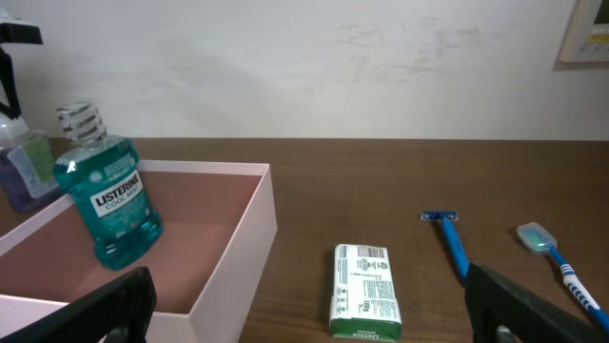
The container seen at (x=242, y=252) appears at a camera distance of 10 inches.
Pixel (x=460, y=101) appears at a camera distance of 22 inches.
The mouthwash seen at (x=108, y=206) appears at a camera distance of 12 inches.
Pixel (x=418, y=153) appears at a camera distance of 22 inches.
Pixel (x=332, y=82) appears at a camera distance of 23 inches.
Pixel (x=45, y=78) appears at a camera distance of 25 inches.
